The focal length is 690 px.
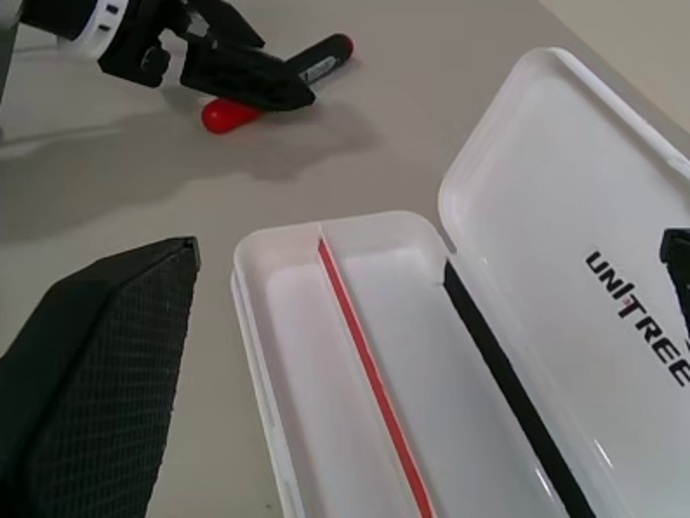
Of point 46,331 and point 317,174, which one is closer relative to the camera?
point 46,331

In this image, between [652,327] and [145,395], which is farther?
[652,327]

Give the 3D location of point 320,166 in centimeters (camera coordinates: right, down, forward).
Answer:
(-1.2, -4.8, 35.0)

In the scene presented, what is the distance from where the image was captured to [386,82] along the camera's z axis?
41.3 cm

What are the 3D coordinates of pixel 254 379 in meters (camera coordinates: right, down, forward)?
(-0.033, 0.044, 0.255)

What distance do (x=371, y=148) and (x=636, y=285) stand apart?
182 millimetres

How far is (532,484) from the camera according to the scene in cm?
22.9

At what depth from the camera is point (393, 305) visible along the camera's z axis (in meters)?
0.284

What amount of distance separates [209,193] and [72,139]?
83 mm

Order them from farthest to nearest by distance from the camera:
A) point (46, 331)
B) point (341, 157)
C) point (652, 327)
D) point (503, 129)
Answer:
point (341, 157) → point (503, 129) → point (652, 327) → point (46, 331)

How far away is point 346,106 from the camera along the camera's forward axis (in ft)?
1.284

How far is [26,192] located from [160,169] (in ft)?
0.201

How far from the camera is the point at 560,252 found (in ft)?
0.802

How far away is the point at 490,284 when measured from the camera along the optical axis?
27.4 centimetres

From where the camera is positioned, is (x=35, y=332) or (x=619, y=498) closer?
(x=35, y=332)

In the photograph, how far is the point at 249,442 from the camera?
239mm

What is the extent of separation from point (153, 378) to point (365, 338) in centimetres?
18.7

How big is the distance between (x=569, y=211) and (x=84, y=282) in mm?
198

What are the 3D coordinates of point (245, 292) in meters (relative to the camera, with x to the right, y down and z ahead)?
(-0.039, 0.013, 0.277)

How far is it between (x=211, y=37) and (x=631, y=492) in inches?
10.49

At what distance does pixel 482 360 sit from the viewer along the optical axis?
0.266 meters

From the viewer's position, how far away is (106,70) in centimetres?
33.0

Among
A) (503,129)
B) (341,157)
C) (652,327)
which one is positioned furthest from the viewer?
(341,157)
